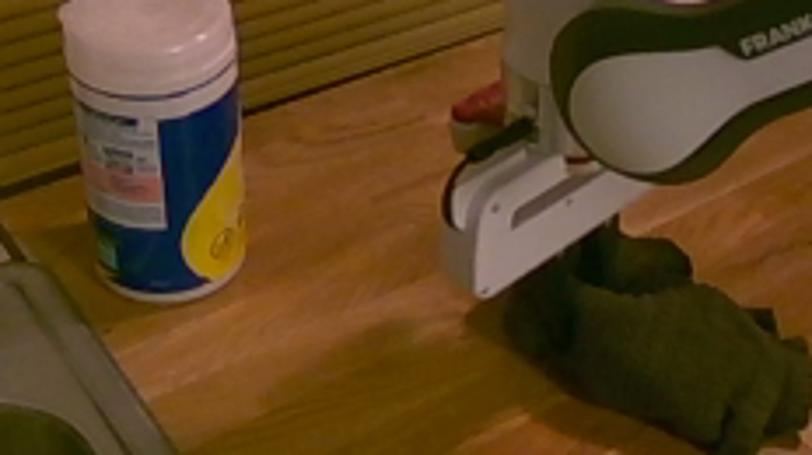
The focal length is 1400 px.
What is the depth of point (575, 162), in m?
0.823
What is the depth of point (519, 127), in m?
0.805
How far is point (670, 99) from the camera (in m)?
0.647
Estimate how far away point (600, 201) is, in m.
0.863
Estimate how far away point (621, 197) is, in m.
0.878
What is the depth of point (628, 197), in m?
0.884
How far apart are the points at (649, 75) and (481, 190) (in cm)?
17.7
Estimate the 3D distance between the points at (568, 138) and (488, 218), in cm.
6.5
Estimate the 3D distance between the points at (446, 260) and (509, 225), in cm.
4.6
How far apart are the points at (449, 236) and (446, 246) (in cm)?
0.9
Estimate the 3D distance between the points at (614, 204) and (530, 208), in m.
0.077
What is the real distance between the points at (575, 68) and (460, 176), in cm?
14.3
